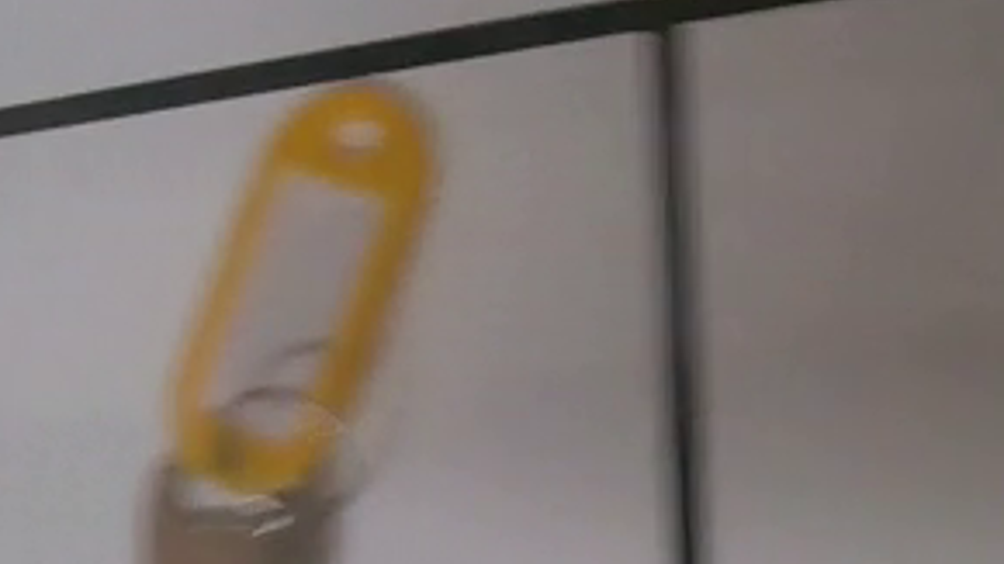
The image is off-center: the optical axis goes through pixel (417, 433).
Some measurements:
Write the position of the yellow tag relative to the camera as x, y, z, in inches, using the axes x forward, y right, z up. (6.3, -0.5, 0.6)
